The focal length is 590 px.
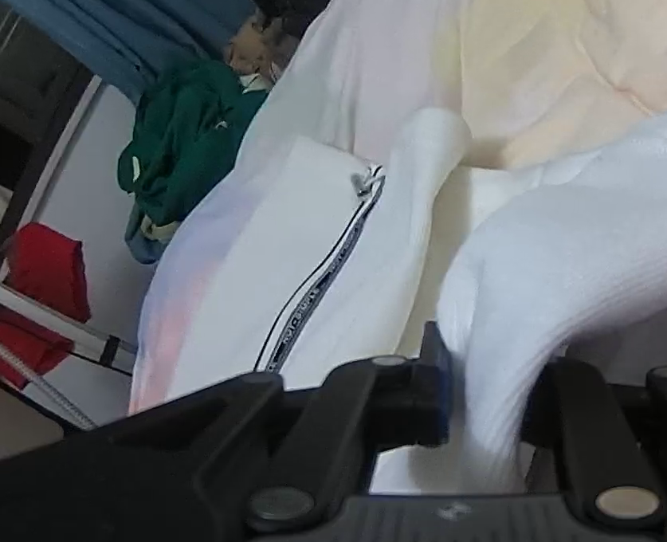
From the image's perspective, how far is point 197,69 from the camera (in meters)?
1.497

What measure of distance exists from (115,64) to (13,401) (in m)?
0.946

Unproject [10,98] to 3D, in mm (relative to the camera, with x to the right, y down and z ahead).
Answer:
(-1079, -507, 1677)

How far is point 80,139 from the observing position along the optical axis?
5.535 feet

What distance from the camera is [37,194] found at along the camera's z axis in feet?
5.589

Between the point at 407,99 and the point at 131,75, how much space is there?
1381 millimetres

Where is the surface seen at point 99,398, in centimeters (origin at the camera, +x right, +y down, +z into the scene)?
(-79.6, 43.6, 186.0)

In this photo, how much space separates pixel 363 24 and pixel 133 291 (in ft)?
4.910

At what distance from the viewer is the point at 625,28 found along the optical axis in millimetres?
280

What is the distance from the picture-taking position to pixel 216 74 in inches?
57.37

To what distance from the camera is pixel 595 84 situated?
0.946ft

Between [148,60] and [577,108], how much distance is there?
60.92 inches

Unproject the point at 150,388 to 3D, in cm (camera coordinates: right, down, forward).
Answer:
(-19.7, 12.6, 60.4)

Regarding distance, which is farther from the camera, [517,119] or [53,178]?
[53,178]

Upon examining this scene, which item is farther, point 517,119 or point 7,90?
point 7,90

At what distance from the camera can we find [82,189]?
5.668ft

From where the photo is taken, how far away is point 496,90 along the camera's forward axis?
35.6cm

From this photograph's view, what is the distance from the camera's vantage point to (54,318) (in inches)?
47.55

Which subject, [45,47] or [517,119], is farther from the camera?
[45,47]

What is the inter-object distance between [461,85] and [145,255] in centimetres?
136.2

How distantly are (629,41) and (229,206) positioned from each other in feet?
1.336
